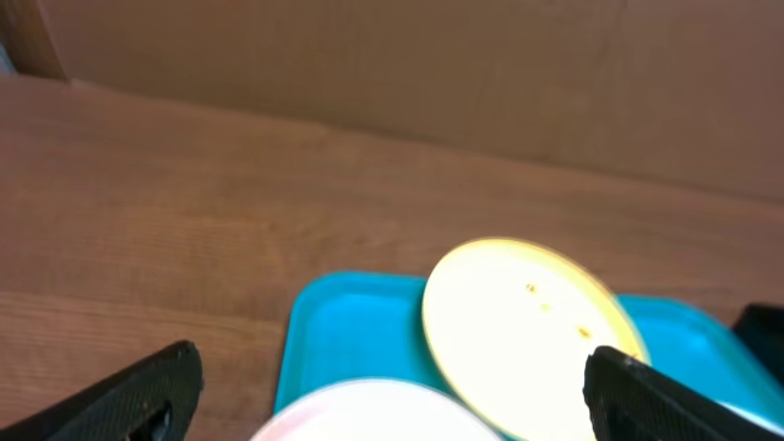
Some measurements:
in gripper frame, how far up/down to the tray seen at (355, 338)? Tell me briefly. You'd move 15.2 centimeters down.
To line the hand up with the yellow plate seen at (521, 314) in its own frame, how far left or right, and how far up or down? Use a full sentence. It's 11.5 centimeters right and 16.0 centimeters down in the gripper's frame.
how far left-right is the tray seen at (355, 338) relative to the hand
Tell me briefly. From here, 3.0 centimeters left.
